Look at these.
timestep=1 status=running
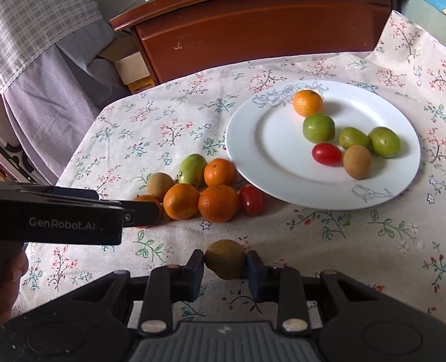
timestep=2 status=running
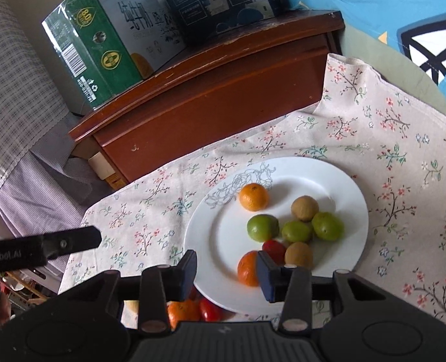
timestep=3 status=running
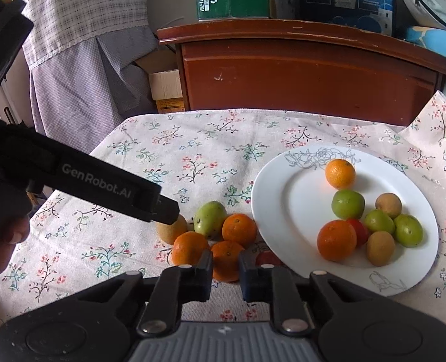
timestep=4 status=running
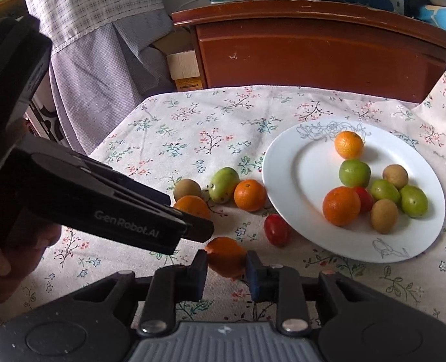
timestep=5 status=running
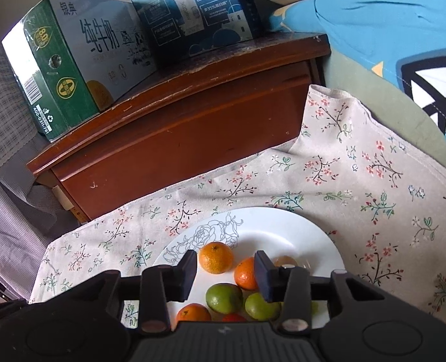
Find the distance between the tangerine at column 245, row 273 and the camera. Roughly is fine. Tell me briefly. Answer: Approximately 19 centimeters.
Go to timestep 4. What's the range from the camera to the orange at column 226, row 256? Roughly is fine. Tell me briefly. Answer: Approximately 13 centimeters.
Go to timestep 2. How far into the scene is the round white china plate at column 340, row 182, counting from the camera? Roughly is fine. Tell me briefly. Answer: About 24 centimeters from the camera.
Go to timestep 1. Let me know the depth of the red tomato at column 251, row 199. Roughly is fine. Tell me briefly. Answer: The depth is 18 centimeters.
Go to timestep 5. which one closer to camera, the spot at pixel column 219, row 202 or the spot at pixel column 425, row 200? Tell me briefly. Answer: The spot at pixel column 425, row 200 is closest.
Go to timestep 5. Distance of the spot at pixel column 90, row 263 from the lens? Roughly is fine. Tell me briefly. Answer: Roughly 31 centimeters.
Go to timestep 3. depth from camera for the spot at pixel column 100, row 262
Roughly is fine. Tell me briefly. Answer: The camera is 19 centimeters from the spot at pixel column 100, row 262.
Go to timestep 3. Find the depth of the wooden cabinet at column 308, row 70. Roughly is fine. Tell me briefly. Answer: The depth is 32 centimeters.
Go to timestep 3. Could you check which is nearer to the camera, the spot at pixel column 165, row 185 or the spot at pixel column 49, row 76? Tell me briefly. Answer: That would be the spot at pixel column 165, row 185.
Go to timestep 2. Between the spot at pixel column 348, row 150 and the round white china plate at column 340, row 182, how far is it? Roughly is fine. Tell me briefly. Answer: Looks like 6 centimeters.
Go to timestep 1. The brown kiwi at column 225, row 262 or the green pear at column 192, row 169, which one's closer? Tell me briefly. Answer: The brown kiwi is closer.
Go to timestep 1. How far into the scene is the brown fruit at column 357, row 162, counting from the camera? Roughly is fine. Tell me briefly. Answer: That's 17 centimeters.
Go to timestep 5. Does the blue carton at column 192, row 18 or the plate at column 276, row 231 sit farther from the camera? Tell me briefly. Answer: That would be the blue carton.
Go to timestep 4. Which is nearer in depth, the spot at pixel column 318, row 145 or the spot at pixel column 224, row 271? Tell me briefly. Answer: The spot at pixel column 224, row 271 is closest.
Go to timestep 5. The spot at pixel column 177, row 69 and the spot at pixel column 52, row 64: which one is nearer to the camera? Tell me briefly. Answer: That would be the spot at pixel column 52, row 64.
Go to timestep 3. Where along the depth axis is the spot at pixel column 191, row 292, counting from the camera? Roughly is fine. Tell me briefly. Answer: Looks like 9 centimeters.
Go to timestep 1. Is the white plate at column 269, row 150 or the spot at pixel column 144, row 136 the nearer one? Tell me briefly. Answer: The white plate at column 269, row 150 is nearer.
